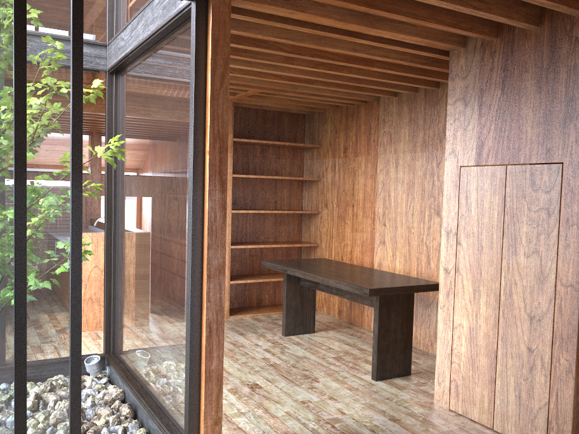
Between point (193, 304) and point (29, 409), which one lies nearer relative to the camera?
point (29, 409)

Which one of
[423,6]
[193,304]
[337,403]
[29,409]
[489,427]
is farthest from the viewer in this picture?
[337,403]

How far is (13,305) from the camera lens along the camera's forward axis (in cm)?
236

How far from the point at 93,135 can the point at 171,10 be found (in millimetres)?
5009

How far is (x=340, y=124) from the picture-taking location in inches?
241

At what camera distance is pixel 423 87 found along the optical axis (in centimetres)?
480

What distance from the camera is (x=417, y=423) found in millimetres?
3348

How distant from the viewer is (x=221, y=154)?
2743 mm

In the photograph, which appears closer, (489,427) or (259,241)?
(489,427)

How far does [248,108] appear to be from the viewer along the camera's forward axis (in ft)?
20.6

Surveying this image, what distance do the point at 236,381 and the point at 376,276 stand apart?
1.36 meters

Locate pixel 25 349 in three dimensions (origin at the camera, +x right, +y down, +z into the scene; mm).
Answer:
(-1111, 559, 2376)

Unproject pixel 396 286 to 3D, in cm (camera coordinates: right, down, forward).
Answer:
(76, 50, 400)

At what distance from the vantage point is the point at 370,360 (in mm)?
4620

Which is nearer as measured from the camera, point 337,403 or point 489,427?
point 489,427

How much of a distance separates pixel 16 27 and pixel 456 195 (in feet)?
8.41

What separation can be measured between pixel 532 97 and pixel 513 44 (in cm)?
35

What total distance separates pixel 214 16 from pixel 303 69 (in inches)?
73.4

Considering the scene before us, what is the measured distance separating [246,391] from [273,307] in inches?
106

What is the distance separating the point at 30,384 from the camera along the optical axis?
2451mm

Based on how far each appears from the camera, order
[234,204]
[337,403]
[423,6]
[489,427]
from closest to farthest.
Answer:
[423,6] → [489,427] → [337,403] → [234,204]

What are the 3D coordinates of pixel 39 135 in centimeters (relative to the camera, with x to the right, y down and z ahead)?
(-107, -35, 242)

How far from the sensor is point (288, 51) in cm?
378
